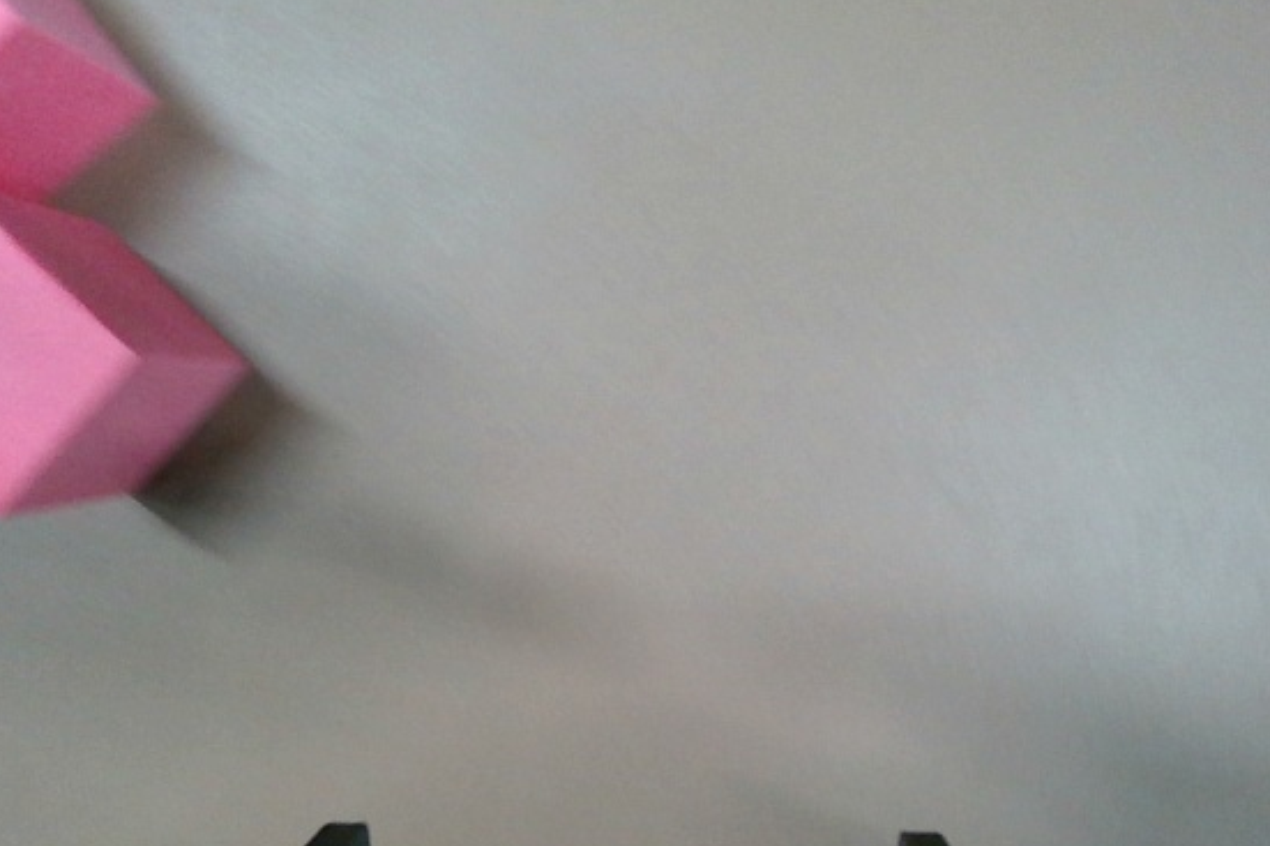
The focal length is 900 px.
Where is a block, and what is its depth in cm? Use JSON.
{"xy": [81, 367], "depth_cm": 22.5}
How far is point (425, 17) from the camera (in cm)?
26.7
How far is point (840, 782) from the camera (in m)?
0.306
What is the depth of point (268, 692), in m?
0.298
